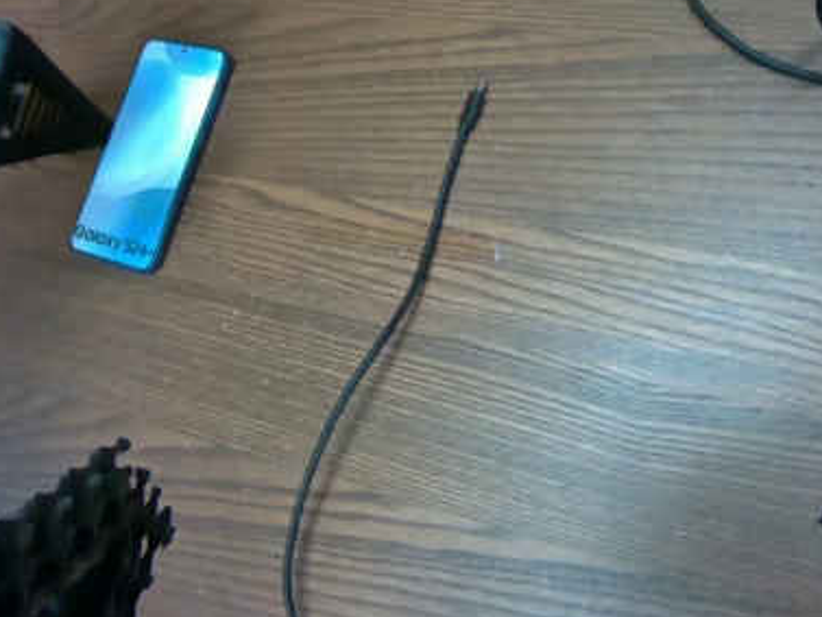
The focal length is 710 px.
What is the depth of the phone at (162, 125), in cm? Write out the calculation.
True size ≈ 15.6 cm
Edges: (112, 261), (193, 45)
Size in pixels = √((193 - 112)² + (261 - 45)²) = 231 px
Distance = focal length × true size / size in pixels = 710 × 15.6 / 231 = 47.9 cm
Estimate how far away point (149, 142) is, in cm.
47.6
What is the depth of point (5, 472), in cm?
46.0
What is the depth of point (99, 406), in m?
0.452
